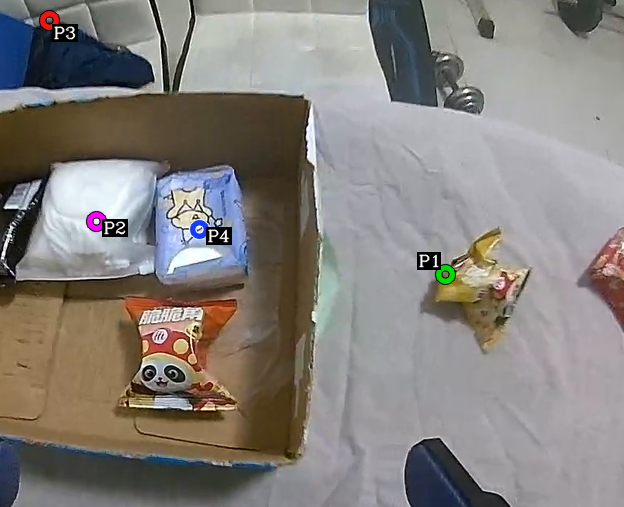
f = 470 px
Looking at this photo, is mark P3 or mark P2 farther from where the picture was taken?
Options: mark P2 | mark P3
mark P3
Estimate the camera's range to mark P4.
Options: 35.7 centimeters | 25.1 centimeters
35.7 centimeters
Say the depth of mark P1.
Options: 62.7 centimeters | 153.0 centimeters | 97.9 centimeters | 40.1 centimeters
40.1 centimeters
